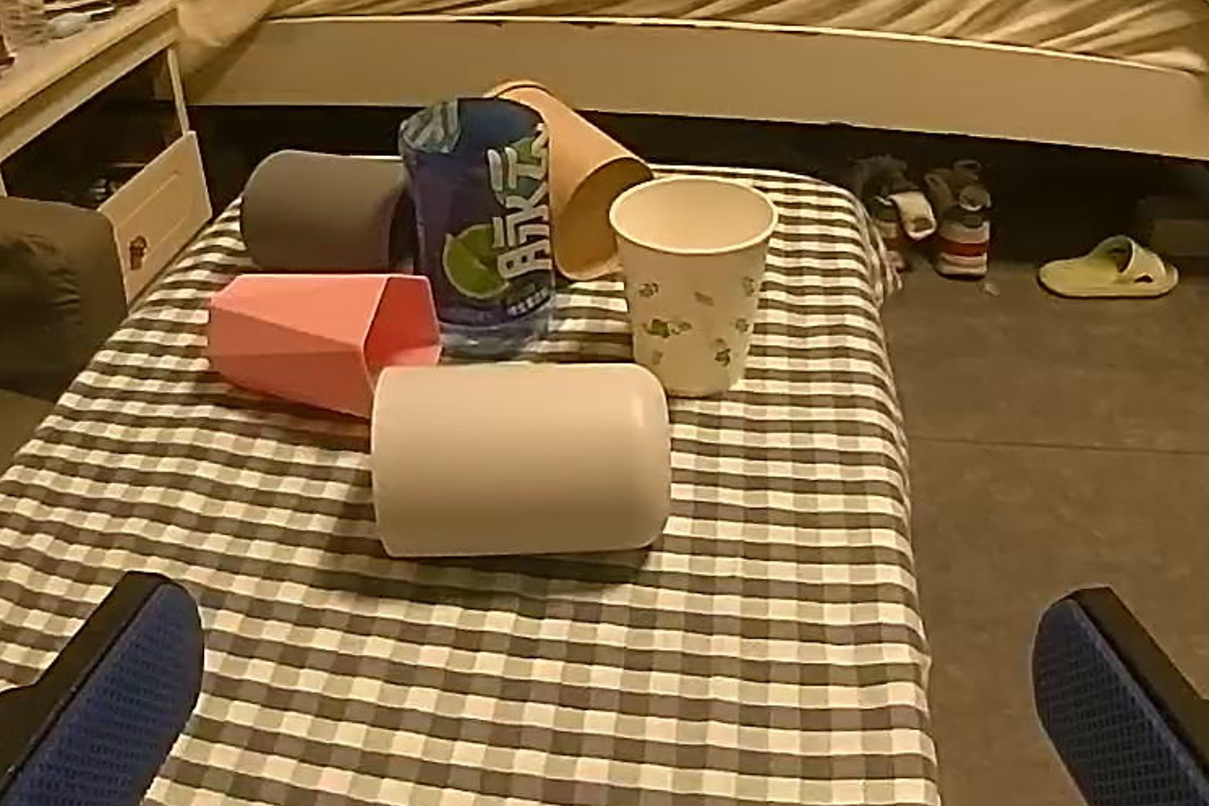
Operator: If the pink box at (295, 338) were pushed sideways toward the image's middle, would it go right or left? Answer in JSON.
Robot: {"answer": "right"}
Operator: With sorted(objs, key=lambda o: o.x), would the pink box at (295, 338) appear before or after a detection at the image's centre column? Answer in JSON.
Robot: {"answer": "before"}
